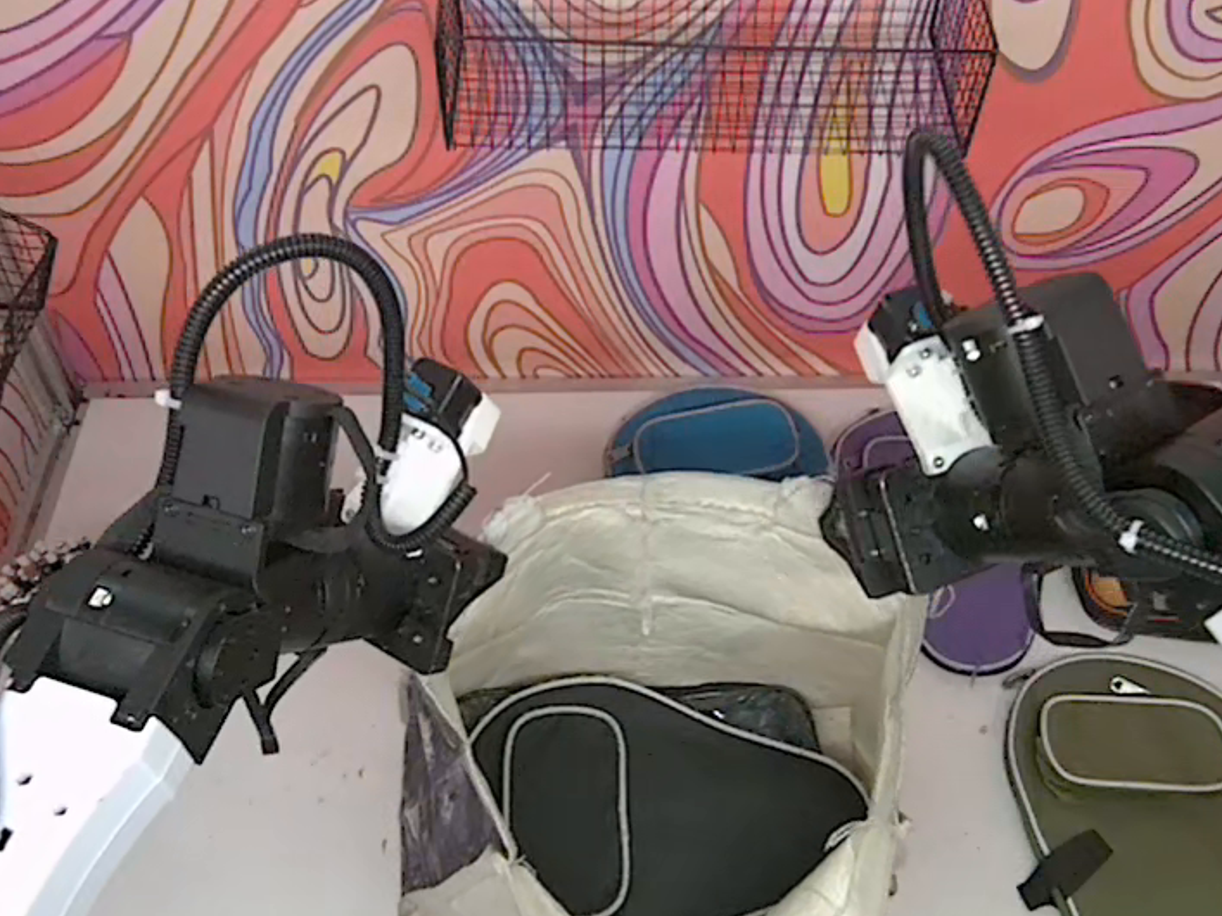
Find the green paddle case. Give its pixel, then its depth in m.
(1115, 744), 0.981 m
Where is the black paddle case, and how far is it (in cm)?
(652, 825), 83.4 cm
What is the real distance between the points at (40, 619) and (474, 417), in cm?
23.0
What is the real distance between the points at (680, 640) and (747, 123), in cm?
45.3
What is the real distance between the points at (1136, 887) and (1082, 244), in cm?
57.0
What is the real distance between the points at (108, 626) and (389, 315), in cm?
18.2
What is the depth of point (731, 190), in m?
1.108
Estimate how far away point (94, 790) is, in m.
0.447
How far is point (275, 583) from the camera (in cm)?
56.0
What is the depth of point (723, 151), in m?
1.093
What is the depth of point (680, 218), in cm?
112.7
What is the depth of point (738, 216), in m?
1.126
